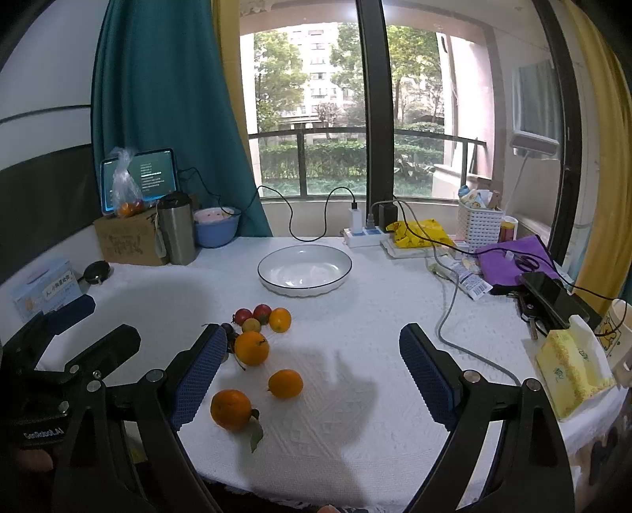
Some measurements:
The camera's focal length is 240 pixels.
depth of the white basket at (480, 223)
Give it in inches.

Maybe 18.0 in.

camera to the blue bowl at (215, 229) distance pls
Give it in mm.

It's about 570 mm away.

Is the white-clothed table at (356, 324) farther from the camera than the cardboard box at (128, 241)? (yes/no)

no

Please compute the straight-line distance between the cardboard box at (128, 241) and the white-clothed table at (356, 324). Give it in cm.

I'd say 57.2 cm.

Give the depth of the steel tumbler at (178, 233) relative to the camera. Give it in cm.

Depth: 48.6 cm.

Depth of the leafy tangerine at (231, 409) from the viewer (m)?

It's roughly 0.184 m from the lens.

